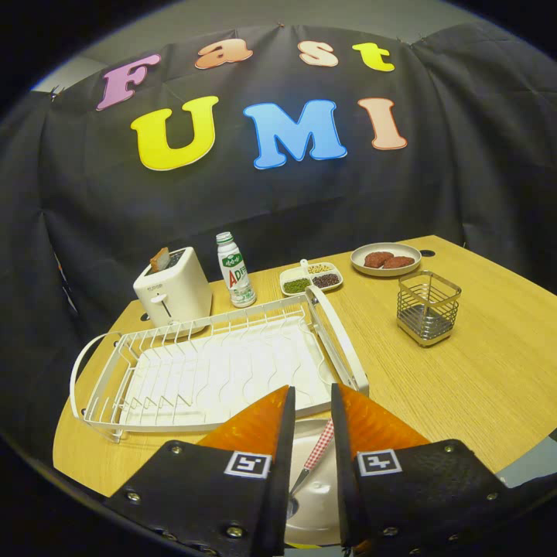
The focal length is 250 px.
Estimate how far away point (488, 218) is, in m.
0.836
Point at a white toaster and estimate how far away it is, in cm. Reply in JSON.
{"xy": [173, 291], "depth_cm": 44.6}
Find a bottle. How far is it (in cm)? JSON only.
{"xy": [228, 254], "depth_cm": 53.2}
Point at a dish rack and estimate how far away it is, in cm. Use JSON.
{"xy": [180, 381], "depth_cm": 36.4}
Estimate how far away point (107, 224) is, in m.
0.626
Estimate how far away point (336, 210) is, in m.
0.895
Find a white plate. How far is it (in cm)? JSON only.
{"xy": [387, 246], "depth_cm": 74.0}
